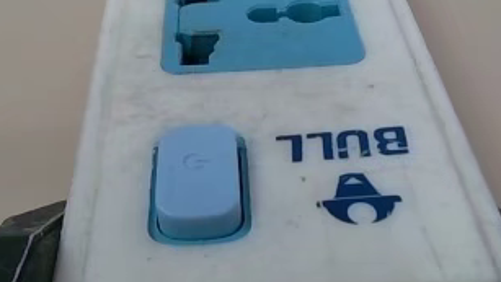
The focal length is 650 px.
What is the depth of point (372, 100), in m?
0.094
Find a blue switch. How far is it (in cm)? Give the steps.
Pixel: (199, 207)
Edges: (154, 184), (242, 181)
Size in the image = √((242 − 154)² + (184 − 181)²) = 88 px
Actual size ≈ 1.1 cm
Depth = focal length × actual size / size in the image = 650 × 1.1 / 88 = 8.1 cm
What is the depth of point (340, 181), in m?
0.083
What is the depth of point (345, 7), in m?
0.114
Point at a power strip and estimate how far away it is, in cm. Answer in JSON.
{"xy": [286, 237], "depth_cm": 7.7}
